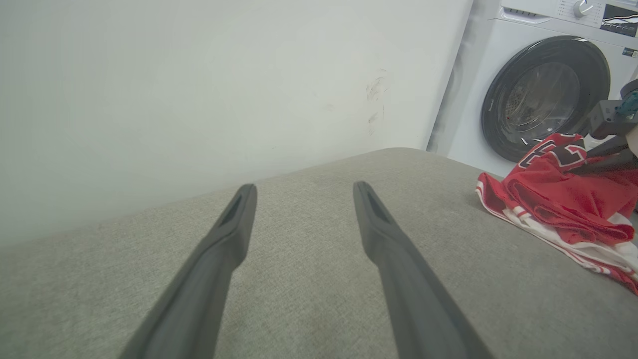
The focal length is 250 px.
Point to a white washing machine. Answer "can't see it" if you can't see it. (x=543, y=94)
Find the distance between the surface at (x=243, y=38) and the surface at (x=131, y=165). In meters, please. 0.278 m
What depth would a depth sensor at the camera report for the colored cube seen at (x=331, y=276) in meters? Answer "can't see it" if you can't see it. can't see it
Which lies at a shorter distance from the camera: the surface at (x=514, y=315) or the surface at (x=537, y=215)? the surface at (x=514, y=315)
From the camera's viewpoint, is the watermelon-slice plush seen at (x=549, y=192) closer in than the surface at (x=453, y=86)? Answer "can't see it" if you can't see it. can't see it
